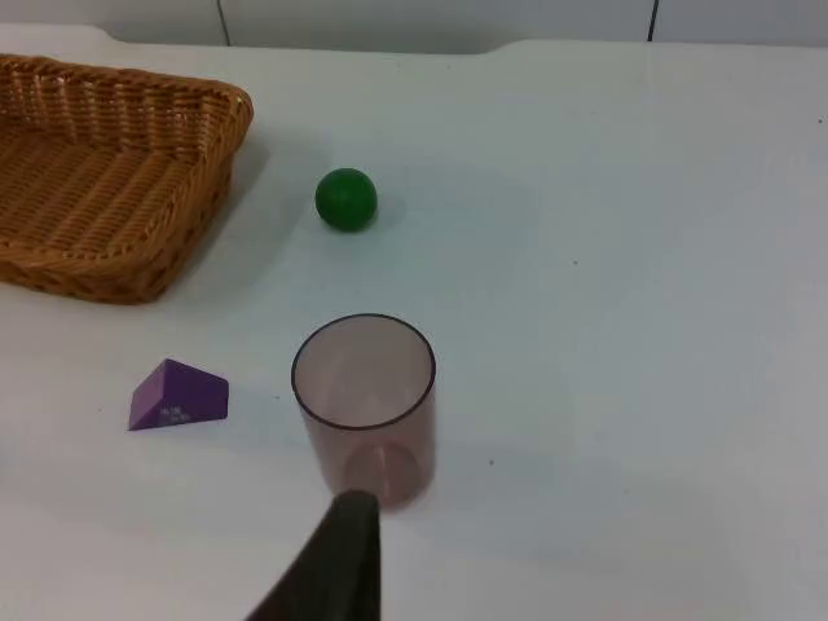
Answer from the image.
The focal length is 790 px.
Operator: Estimate the actual length of the block. Report lengths in cm. Round it. Don't use digits.
Robot: six centimetres
Operator: depth of the block
Report lengths in cm. Round it. Don't use digits.
Robot: forty-five centimetres
Operator: I need the width of the block. Report lengths in cm. Round it. Don't use digits.
Robot: four centimetres
Operator: Ignore everything else; how wide is the green ball in cm? Round it. Don't use digits.
Robot: four centimetres
Operator: Now find how far the block at (176, 395) is from the translucent mauve cup at (365, 408). Report lengths in cm. Round it. Don't use digits.
Robot: eleven centimetres
Operator: Is the green ball nearer to the camera than the translucent mauve cup, or the other way round?
Robot: the translucent mauve cup
